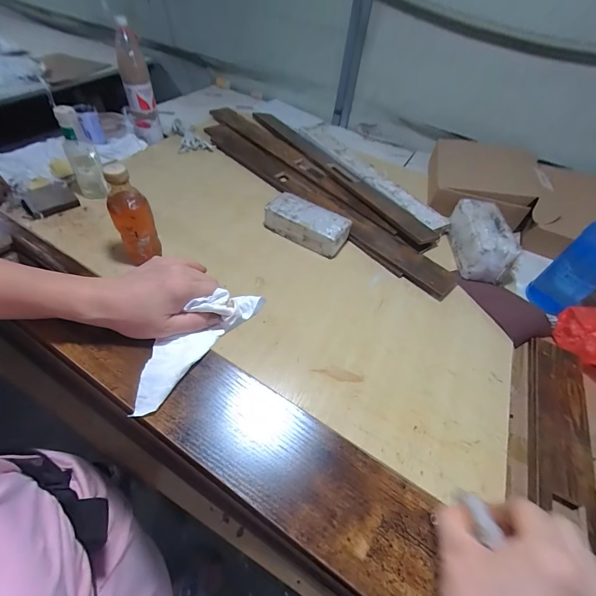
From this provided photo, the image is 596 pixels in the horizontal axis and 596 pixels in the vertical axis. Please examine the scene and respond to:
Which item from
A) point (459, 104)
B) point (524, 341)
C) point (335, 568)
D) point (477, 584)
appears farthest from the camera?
point (459, 104)

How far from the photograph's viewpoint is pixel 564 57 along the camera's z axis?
104.6 centimetres

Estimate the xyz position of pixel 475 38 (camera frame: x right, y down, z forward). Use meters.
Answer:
(0.569, -0.833, 0.983)

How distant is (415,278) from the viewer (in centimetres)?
72.0

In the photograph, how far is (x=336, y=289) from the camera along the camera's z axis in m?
0.66

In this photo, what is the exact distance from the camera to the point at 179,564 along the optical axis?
937mm

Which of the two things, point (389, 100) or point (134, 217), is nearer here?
point (134, 217)

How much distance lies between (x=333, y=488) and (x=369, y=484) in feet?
0.10

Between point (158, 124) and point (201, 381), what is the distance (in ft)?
3.52

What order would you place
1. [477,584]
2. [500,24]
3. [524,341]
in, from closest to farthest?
1. [477,584]
2. [524,341]
3. [500,24]

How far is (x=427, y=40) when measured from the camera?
3.262 feet

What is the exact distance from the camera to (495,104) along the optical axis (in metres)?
1.19

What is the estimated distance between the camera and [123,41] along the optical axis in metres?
1.02

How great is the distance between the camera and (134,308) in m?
0.29

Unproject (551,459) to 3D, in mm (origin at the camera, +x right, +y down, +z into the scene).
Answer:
(404, 257, 489)

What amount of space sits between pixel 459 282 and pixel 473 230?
4.98 inches

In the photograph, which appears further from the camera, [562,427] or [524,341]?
[524,341]

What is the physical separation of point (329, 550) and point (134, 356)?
0.782 feet

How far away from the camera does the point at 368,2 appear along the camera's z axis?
3.457 ft

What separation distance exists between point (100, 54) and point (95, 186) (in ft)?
5.32

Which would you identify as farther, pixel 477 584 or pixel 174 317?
pixel 174 317

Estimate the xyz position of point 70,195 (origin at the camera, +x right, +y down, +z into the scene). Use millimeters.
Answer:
(-571, -258, 768)

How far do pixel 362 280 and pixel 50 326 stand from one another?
0.56 metres
